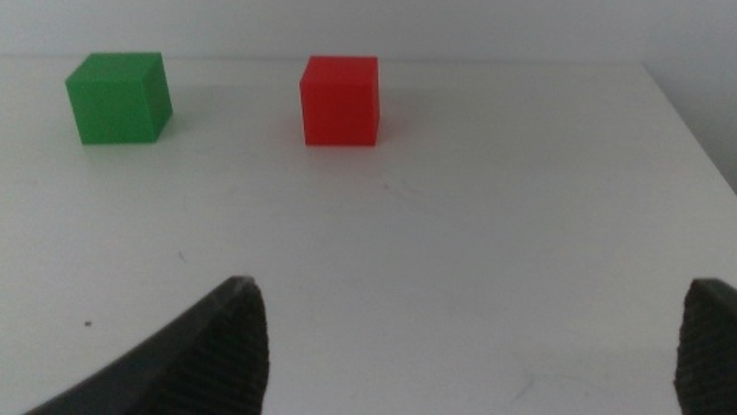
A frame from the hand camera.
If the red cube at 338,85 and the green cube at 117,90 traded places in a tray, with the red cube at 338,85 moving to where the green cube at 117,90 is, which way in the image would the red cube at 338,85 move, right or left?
left
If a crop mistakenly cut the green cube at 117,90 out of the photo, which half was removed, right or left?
left
